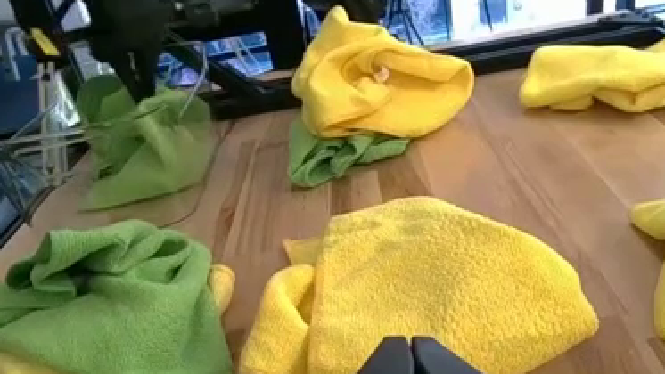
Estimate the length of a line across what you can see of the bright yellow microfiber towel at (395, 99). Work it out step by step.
True span ≈ 15.5 cm
Endpoints: (304, 61), (446, 121)
Span in pixels = √((446 - 304)² + (121 - 61)²) = 154 px
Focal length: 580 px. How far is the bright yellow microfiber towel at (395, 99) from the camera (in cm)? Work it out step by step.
Distance = focal length × true span / span in pixels = 580 × 15.5 / 154 = 58.4 cm
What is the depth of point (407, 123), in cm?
57.3
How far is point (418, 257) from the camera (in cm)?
31.8
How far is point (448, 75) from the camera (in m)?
0.583
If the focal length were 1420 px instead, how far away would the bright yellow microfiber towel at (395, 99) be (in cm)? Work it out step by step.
Distance = focal length × true span / span in pixels = 1420 × 15.5 / 154 = 142.9 cm
